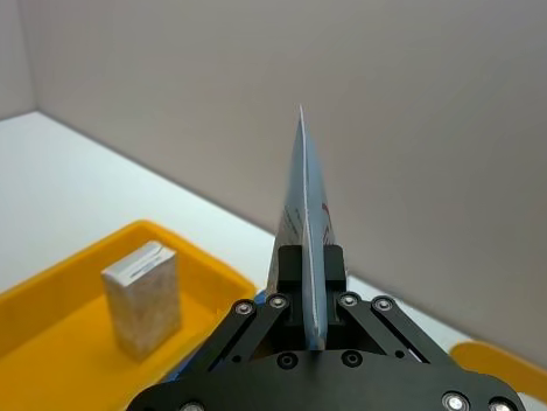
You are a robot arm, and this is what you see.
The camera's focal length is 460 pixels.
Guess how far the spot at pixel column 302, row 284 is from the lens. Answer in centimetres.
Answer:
15
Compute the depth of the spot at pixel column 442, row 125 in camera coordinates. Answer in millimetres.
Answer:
454
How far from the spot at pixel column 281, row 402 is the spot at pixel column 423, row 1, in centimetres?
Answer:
41
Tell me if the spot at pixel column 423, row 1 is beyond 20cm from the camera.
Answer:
Yes.
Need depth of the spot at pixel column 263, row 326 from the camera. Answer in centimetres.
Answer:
14
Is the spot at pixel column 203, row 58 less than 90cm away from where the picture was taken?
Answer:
Yes.
